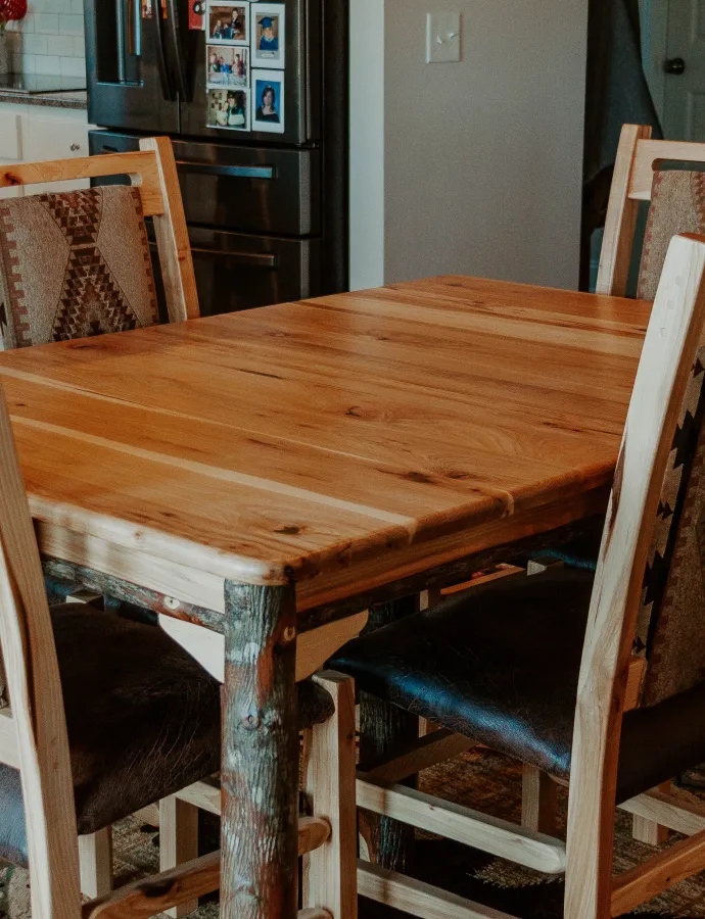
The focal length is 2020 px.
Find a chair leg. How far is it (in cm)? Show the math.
Position in the image: (96, 862)
Edges: (94, 897), (98, 830)
Span in the image = sqrt((98 - 94)^2 + (897 - 830)^2) = 67 px
Real span ≈ 11.1 cm
Depth = focal length * real span / span in the image = 2020 * 11.1 / 67 = 334.7 cm
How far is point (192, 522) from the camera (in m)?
2.925
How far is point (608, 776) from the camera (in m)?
3.074
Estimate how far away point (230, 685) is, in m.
2.913
